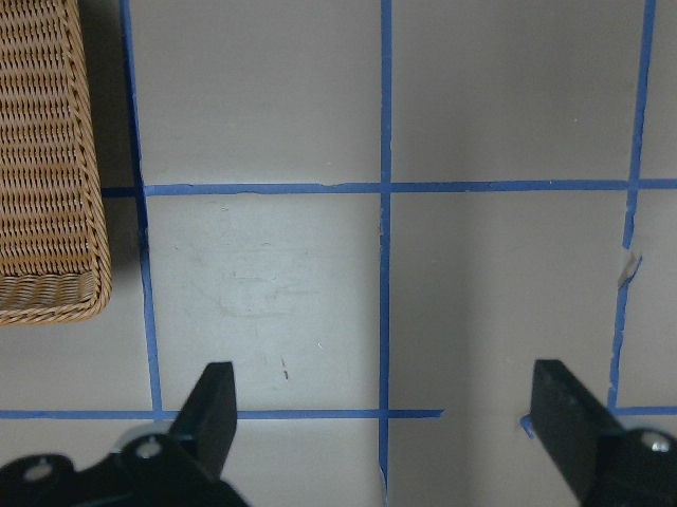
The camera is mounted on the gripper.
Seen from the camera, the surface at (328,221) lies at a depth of 48.3 centimeters.
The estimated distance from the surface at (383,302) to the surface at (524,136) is 20.9 centimeters.
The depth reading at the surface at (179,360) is 51.1 centimeters.
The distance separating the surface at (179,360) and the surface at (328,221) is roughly 21.2 centimeters.
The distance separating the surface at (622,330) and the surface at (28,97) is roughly 61.4 centimeters.
